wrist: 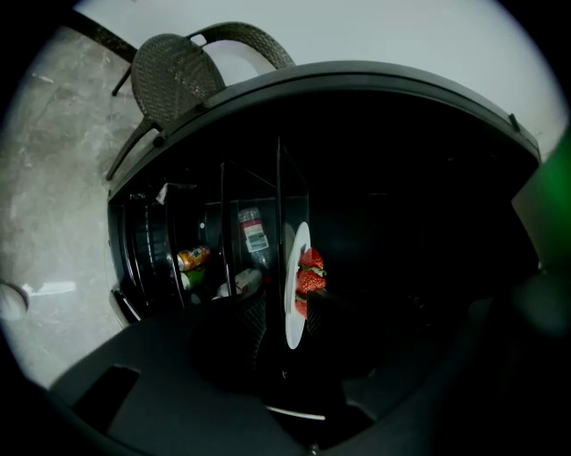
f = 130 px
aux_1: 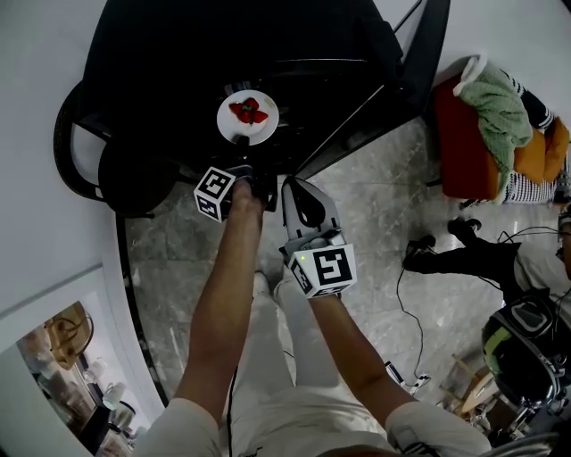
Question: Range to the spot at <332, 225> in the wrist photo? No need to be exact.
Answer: Approximately 32cm

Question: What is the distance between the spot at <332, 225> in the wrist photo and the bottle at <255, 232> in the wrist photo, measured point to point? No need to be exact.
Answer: Approximately 21cm

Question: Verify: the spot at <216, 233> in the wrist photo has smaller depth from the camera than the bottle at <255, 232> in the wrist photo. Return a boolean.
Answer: False

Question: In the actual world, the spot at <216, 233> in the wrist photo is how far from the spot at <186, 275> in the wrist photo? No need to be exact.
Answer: Approximately 17cm

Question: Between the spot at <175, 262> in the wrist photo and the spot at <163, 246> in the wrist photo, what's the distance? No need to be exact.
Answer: Approximately 29cm

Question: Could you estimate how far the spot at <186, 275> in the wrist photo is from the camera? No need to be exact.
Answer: Approximately 35cm

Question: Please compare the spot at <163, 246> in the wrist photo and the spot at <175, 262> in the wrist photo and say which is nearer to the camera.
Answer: The spot at <175, 262> in the wrist photo

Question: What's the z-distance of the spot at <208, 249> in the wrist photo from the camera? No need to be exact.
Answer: Approximately 44cm

